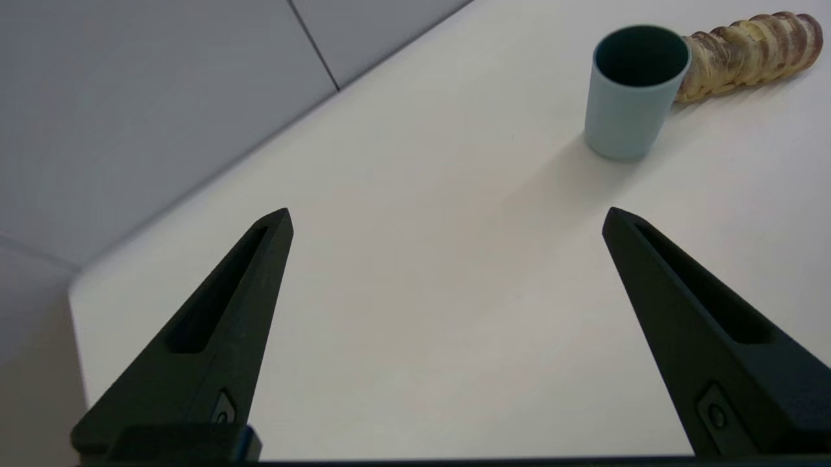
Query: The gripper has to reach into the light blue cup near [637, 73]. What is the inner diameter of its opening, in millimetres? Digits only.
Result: 68
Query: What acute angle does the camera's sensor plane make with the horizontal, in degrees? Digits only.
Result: 31
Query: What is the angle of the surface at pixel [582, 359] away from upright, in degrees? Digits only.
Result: 90
